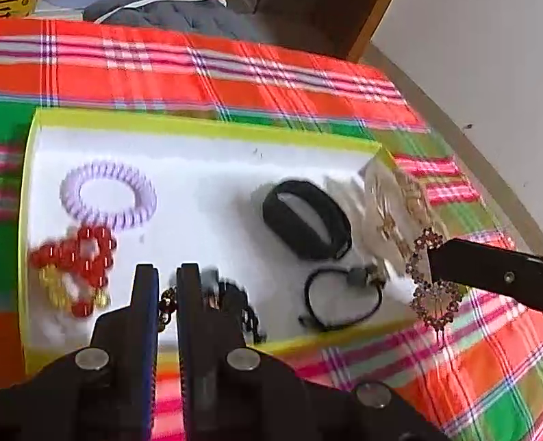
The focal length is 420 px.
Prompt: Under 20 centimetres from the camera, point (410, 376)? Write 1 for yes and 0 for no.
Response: 0

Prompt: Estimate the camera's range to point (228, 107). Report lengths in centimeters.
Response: Close to 34.7 centimetres.

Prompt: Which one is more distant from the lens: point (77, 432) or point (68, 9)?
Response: Point (68, 9) is further.

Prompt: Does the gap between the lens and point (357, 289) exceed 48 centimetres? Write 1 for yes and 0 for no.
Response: 0

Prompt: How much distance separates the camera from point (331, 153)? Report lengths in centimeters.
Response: It's 33.7 centimetres away.

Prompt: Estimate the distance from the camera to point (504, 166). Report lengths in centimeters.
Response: 167.6 centimetres or so.

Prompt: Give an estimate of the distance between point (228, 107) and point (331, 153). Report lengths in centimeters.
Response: My estimate is 9.6 centimetres.

